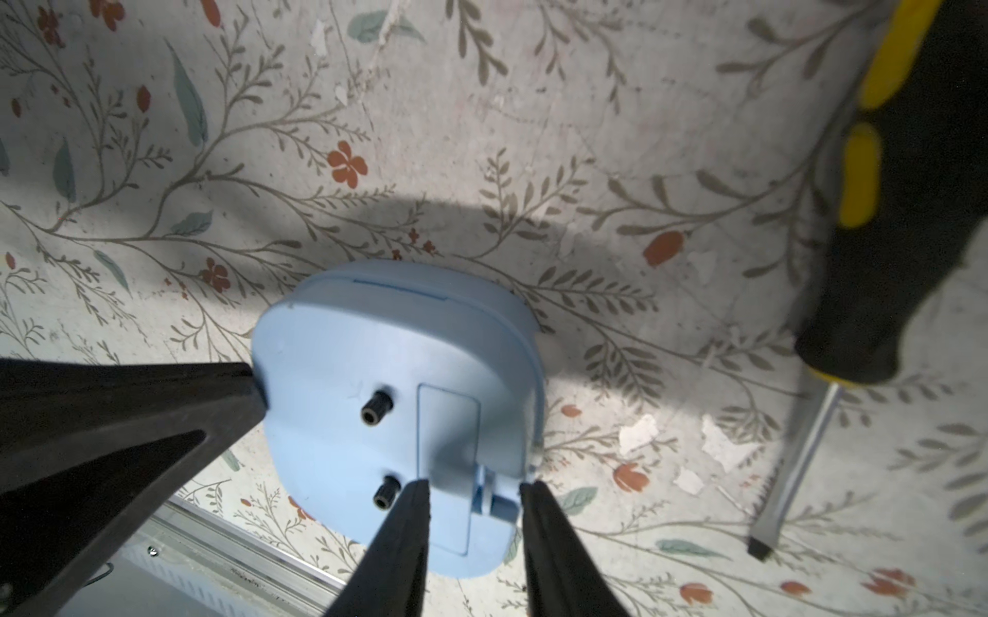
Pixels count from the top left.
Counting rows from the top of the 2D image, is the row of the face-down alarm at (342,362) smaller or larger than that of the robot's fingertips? The row number is smaller for the face-down alarm at (342,362).
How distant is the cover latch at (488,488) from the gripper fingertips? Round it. 1 centimetre.
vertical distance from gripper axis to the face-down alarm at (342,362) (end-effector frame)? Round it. Up by 3 centimetres.
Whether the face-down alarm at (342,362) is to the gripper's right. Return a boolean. False
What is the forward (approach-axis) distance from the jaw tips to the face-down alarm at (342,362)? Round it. 2 centimetres.
